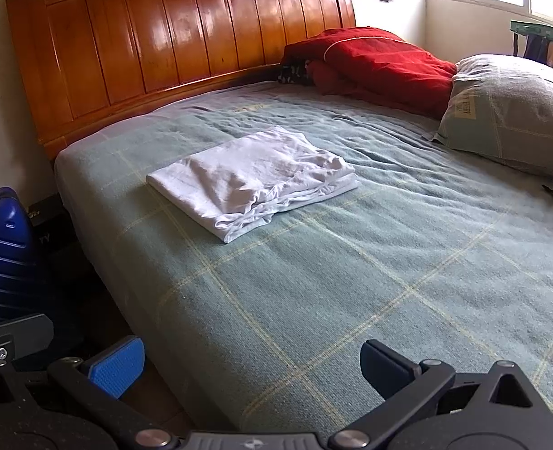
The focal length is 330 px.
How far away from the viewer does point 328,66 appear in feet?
3.29

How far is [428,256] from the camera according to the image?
36.0cm

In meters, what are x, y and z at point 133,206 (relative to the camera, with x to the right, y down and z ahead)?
(-0.214, -0.031, 0.477)

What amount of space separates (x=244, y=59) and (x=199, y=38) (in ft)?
0.67

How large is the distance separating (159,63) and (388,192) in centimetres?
86.7

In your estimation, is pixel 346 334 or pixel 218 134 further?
pixel 218 134

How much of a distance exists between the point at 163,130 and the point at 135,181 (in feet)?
0.93

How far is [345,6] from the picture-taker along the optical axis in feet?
4.59

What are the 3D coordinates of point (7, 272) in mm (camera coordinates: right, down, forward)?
(-593, 87, 566)

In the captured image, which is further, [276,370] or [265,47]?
[265,47]

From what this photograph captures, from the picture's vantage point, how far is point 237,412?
246 millimetres

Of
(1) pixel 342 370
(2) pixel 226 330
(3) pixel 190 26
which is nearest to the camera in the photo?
(1) pixel 342 370

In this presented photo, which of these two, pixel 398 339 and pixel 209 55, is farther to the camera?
pixel 209 55

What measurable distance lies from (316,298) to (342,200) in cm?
18.9

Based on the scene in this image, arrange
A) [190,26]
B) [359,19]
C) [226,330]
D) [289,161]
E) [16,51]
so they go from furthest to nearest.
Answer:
[359,19]
[190,26]
[16,51]
[289,161]
[226,330]

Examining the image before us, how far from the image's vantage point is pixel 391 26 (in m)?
1.89

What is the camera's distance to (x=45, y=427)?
0.149 ft

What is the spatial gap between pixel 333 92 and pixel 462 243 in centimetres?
77.9

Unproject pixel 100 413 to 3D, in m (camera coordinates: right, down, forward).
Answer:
(-0.037, 0.039, 0.056)

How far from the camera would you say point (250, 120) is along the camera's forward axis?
0.79m

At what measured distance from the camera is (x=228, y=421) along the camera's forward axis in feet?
0.84

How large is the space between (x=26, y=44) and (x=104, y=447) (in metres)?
1.07

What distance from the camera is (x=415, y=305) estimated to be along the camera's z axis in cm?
29.9
